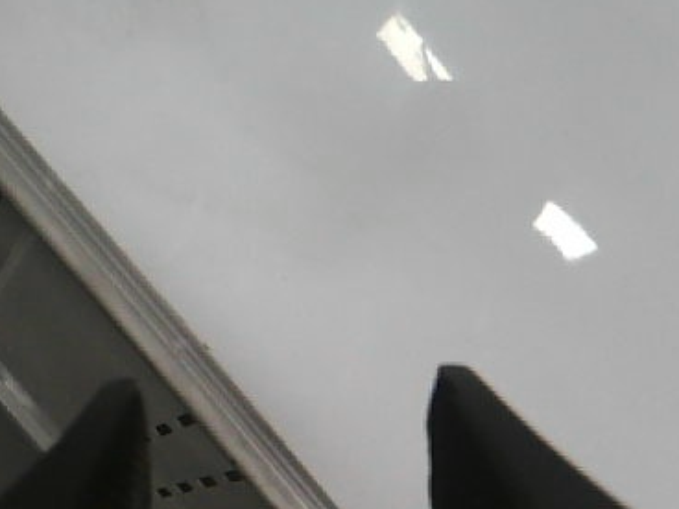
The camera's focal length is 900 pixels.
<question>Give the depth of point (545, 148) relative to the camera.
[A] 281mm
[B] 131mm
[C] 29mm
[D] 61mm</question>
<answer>[A]</answer>
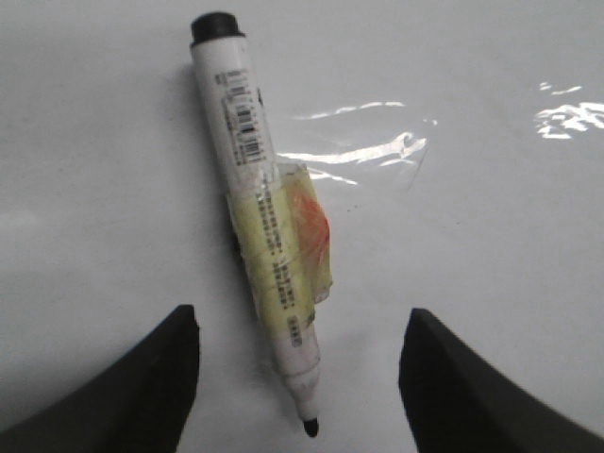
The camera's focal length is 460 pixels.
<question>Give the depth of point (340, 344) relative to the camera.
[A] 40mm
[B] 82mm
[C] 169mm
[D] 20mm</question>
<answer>[C]</answer>
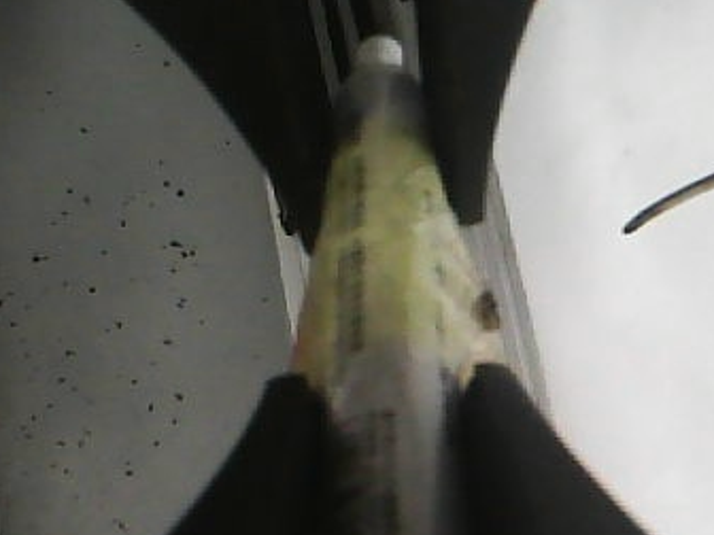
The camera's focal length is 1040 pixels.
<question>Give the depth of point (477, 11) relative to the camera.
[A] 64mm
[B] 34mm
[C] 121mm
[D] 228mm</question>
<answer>[C]</answer>
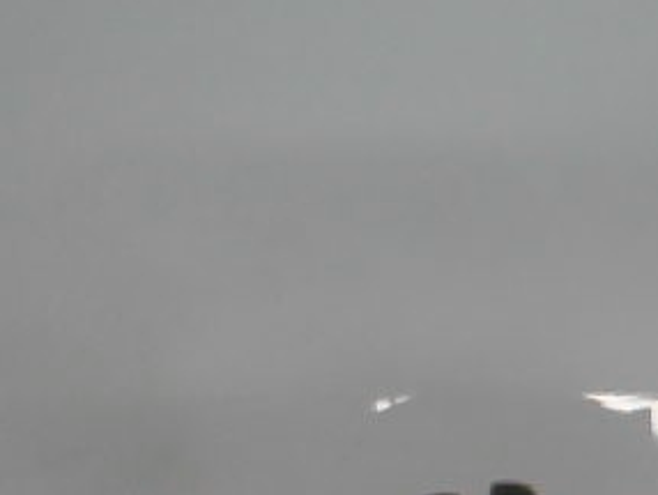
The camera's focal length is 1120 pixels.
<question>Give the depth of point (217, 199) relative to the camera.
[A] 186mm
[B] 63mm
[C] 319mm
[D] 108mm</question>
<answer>[C]</answer>
